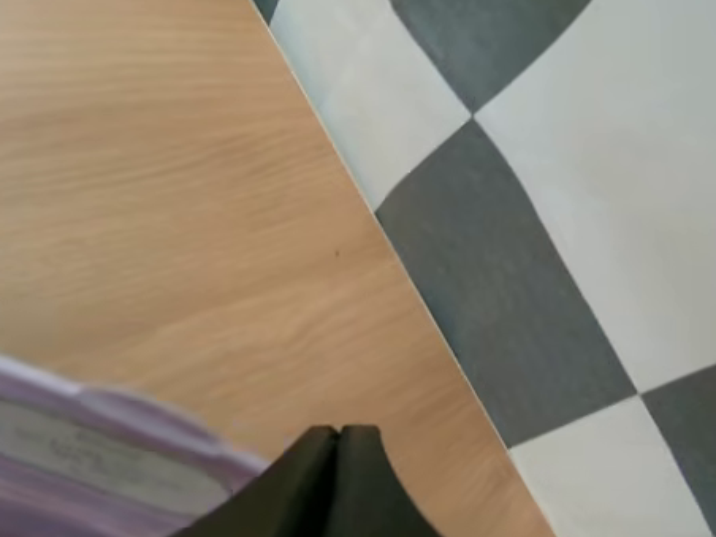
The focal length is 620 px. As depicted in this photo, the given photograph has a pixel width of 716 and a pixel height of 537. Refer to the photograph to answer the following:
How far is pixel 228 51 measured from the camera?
0.36 m

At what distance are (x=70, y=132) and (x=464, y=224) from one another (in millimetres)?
192

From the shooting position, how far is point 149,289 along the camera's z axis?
0.901 feet

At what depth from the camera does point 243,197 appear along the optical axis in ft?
1.05

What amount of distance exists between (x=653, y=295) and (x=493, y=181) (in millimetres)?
95

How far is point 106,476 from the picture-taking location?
23.2cm

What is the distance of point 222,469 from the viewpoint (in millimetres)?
251

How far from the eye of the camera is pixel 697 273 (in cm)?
22.2

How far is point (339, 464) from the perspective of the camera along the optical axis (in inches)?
3.93

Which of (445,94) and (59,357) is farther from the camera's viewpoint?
(445,94)

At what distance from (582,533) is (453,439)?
0.08 metres

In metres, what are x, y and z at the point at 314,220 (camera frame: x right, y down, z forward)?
(-0.023, -0.025, 0.335)

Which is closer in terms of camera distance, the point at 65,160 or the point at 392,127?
the point at 65,160

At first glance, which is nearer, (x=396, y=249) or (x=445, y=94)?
(x=445, y=94)

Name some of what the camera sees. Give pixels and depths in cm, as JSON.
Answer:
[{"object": "lid", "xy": [64, 449], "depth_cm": 23.1}]

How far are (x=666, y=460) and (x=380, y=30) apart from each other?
0.25m

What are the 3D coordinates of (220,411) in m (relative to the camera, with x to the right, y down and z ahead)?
(-0.057, 0.060, 0.263)

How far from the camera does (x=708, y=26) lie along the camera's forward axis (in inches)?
7.79
